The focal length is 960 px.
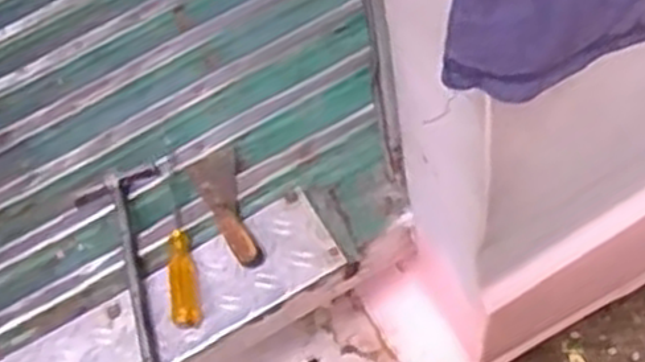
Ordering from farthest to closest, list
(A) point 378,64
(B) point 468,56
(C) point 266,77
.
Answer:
(C) point 266,77
(A) point 378,64
(B) point 468,56

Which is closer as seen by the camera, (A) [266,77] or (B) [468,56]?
(B) [468,56]

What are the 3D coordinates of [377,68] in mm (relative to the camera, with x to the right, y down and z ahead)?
(48, -98, 837)

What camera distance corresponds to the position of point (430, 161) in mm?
797

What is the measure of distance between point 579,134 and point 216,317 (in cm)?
44.1

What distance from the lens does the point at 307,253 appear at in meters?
1.01

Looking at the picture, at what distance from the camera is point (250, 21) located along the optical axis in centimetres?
116.1

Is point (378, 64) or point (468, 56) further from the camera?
point (378, 64)

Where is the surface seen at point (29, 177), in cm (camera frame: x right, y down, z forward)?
(-33.0, -0.4, 110.0)

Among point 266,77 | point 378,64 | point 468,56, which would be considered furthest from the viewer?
point 266,77

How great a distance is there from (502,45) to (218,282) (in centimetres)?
53.9

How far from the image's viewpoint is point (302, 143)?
106.8 centimetres

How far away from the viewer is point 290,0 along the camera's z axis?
1166 millimetres

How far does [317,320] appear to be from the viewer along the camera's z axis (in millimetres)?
1191

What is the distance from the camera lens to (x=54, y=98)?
44.84 inches

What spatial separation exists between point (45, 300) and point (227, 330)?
0.20 metres

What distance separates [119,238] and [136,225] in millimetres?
23

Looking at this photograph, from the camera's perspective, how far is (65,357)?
992 millimetres

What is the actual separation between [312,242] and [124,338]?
0.711 ft

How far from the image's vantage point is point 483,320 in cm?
93.4

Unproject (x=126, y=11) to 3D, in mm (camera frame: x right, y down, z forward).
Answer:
(-239, -208, 1186)

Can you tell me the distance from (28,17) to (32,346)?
16.58 inches
